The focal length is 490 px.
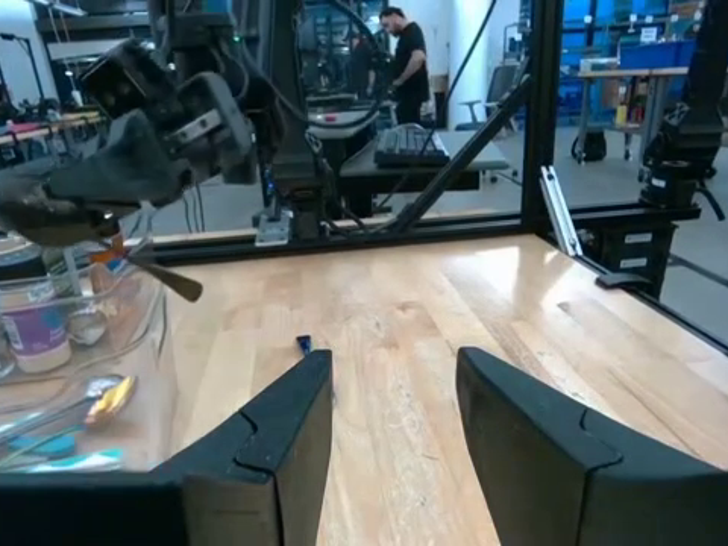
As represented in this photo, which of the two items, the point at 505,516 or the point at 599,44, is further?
the point at 599,44

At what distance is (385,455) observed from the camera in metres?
0.347

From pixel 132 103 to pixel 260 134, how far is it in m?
0.140

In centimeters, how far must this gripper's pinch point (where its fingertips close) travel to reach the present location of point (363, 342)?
39.0

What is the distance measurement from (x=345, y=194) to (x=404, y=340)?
0.623 m

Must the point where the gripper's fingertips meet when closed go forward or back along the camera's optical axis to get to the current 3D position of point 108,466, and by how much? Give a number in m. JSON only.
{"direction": "forward", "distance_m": 0.234}

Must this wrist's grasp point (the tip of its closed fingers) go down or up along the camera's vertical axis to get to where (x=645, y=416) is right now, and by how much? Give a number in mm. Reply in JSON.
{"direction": "down", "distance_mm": 87}

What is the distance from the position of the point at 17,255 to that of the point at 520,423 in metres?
0.525

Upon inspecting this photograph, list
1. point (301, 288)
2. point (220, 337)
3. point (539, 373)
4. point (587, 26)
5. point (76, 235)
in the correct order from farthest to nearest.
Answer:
point (587, 26), point (301, 288), point (220, 337), point (539, 373), point (76, 235)

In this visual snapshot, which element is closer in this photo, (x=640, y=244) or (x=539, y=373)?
(x=539, y=373)

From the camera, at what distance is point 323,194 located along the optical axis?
29.67 inches

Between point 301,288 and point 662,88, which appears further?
point 662,88

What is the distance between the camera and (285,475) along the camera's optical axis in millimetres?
62

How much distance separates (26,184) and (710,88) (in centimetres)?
86.2

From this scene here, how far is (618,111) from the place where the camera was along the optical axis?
4.716 metres

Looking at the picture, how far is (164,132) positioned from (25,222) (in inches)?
4.24

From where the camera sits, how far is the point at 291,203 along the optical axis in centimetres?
75.8

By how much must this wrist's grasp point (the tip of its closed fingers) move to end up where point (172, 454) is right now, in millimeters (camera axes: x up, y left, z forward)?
(-114, 148, 246)

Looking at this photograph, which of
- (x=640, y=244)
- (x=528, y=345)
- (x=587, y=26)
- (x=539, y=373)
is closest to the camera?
(x=539, y=373)

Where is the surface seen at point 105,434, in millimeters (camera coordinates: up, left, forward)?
(-128, 205, 378)

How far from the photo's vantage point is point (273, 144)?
0.501 meters

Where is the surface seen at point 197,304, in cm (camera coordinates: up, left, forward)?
(-3.9, 20.8, 60.6)

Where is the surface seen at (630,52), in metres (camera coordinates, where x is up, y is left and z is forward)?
(1.651, -1.989, 3.739)

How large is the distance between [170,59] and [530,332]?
415mm

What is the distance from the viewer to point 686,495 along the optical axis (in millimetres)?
44

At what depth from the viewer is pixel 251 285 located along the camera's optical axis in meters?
0.651

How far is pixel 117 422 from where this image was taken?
0.391 metres
